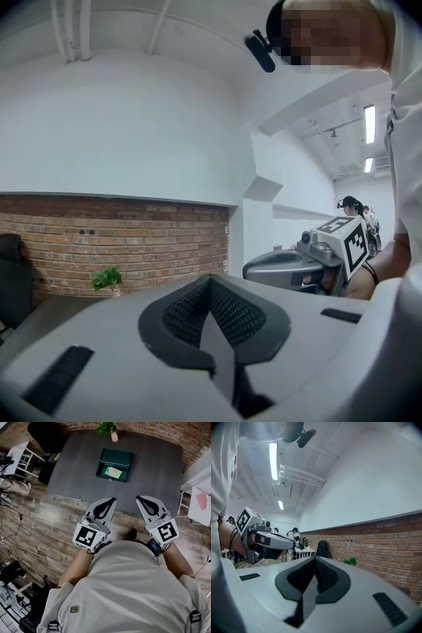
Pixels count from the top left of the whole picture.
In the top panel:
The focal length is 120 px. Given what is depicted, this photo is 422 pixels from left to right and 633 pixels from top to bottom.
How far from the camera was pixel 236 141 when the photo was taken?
1.060 metres

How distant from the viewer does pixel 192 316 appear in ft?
0.249

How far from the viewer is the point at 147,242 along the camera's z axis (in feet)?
2.624

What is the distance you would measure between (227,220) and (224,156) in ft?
1.903

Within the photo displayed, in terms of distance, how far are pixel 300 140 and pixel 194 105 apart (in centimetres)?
251.6

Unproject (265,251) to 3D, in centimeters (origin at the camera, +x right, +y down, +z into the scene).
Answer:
(51.0, 37.1, 107.4)

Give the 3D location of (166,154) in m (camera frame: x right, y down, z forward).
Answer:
(-0.309, -0.392, 0.785)

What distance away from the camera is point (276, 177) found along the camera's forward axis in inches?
40.20

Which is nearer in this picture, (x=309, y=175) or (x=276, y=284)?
(x=276, y=284)

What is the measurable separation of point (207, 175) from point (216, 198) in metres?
0.192

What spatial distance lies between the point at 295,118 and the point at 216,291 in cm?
140.0

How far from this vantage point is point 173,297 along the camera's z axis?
67 mm

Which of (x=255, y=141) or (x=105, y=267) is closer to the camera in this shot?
(x=105, y=267)

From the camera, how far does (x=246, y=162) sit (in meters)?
0.968

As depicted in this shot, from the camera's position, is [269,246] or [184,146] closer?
[184,146]

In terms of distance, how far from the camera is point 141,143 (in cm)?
70.7

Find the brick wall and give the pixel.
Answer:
[69, 239]

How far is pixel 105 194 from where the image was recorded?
595 mm
